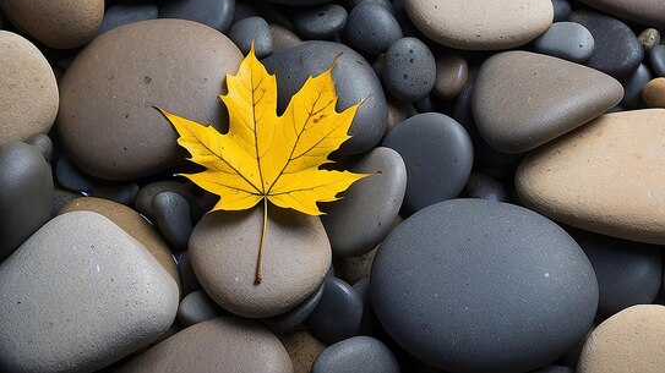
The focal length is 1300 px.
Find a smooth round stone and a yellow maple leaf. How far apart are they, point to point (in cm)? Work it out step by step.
Smooth round stone: at (634, 177), depth ≈ 62.3 cm
Yellow maple leaf: at (271, 146), depth ≈ 60.4 cm
Difference in the image plane ≈ 17.3 cm
Depth difference = 62.3 - 60.4 = 1.9 cm
Distance = sqrt(difference in the image plane^2 + depth difference^2) = sqrt(17.3^2 + 1.9^2) = 17.4 cm
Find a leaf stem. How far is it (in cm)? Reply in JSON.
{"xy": [262, 243], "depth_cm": 59.3}
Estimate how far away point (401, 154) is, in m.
0.644
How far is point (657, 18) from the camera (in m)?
0.674
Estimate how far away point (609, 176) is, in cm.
62.4
